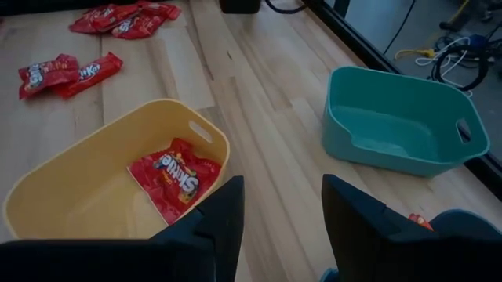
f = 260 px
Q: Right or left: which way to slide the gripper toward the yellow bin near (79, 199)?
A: Left.
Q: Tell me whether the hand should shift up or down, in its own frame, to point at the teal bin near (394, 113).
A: Down.
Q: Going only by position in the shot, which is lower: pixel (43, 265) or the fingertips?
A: Pixel (43, 265).
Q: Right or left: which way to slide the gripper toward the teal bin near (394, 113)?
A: Right.
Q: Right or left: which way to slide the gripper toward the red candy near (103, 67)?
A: Left.
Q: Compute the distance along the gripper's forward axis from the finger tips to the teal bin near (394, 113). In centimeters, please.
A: 22.3 centimeters.
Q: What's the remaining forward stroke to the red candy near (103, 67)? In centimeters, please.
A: 26.1 centimeters.
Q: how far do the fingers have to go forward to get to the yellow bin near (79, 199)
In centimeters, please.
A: 10.6 centimeters.
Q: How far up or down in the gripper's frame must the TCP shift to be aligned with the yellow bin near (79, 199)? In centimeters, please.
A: 7.6 centimeters down.
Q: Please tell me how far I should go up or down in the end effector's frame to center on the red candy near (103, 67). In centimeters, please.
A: 3.0 centimeters up.
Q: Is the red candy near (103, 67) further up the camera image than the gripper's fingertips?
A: Yes.
